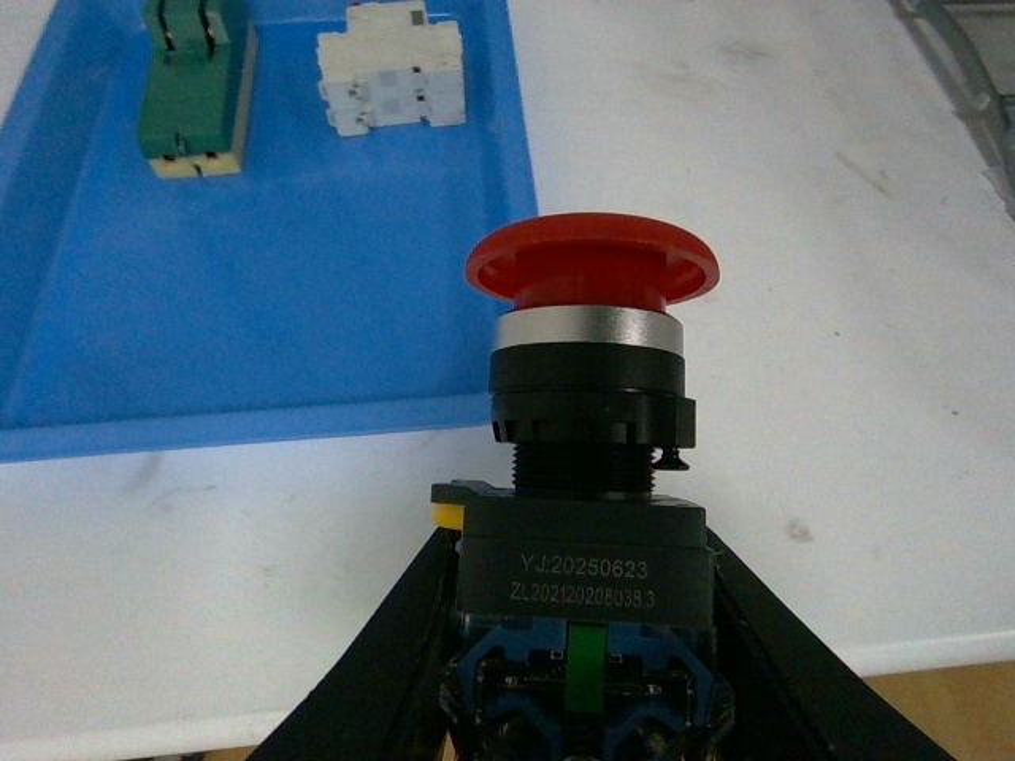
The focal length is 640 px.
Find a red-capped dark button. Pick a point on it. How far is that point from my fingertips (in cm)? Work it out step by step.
Where the fingertips would meet: pixel (562, 523), depth ≈ 10.2 cm
Red-capped dark button: pixel (590, 270), depth ≈ 8.3 cm
Forward = object depth - fingertip depth = 8.3 - 10.2 = -1.9 cm
Right of the fingertips ≈ 0.2 cm
Down from the fingertips ≈ -3.7 cm
Distance = √(forward² + right² + down²) = √((-1.9)² + 0.2² + (-3.7)²) = 4.2 cm
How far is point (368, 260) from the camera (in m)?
0.32
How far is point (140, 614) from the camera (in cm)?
23.7
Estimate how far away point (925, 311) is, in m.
0.31
